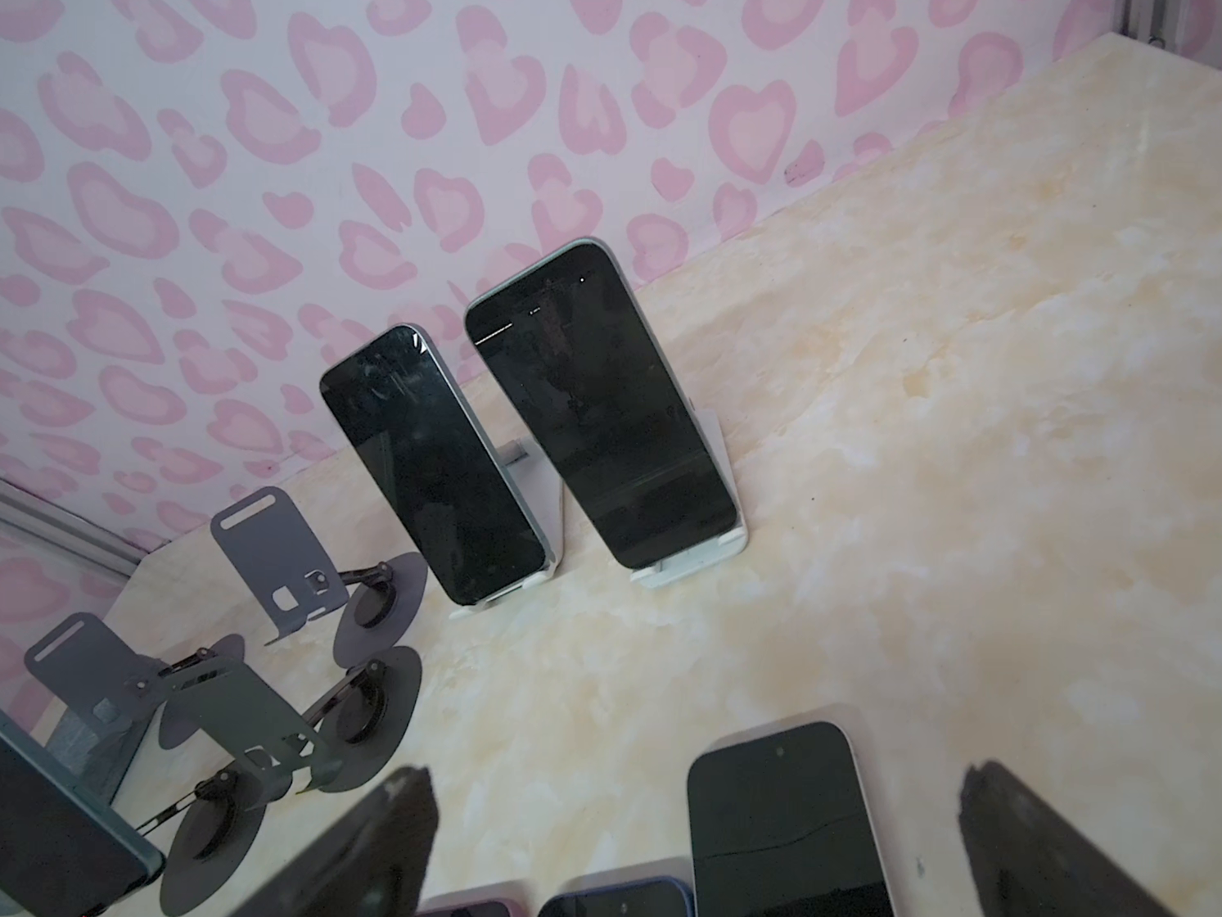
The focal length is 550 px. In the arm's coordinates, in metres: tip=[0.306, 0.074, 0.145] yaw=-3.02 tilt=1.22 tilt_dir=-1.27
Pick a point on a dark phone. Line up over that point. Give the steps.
Dark phone: at (787, 871)
Where the gripper would land: (866, 896)
Gap right in the picture ≈ -0.026 m
Gap up in the picture ≈ 0.007 m
Picture right, in the arm's axes = (cos(yaw), sin(yaw)) = (cos(-3.02), sin(-3.02)) = (-0.993, -0.121)
Picture up, in the arm's axes = (-sin(yaw), cos(yaw)) = (0.121, -0.993)
Move = gap right × picture right + gap up × picture up = -0.026 × (-0.993, -0.121) + 0.007 × (0.121, -0.993) = (0.027, -0.004) m
New position = tip + move = (0.306, 0.074) + (0.027, -0.004) = (0.333, 0.070) m
Distance to move = √(0.027² + (-0.004)²) = 0.027 m
Lined up before moving (within 0.02 m)? 0.027 ≥ 0.02, so no
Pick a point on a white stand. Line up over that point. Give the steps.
White stand: at (722, 547)
Where the gripper would land: (866, 896)
Gap right in the picture ≈ -0.045 m
Gap up in the picture ≈ 0.142 m
Picture right, in the arm's axes = (cos(yaw), sin(yaw)) = (cos(-3.02), sin(-3.02)) = (-0.993, -0.121)
Picture up, in the arm's axes = (-sin(yaw), cos(yaw)) = (0.121, -0.993)
Move = gap right × picture right + gap up × picture up = -0.045 × (-0.993, -0.121) + 0.142 × (0.121, -0.993) = (0.062, -0.136) m
New position = tip + move = (0.306, 0.074) + (0.062, -0.136) = (0.368, -0.062) m
Distance to move = √(0.062² + (-0.136)²) = 0.149 m
Lined up before moving (within 0.02 m)? 0.149 ≥ 0.02, so no
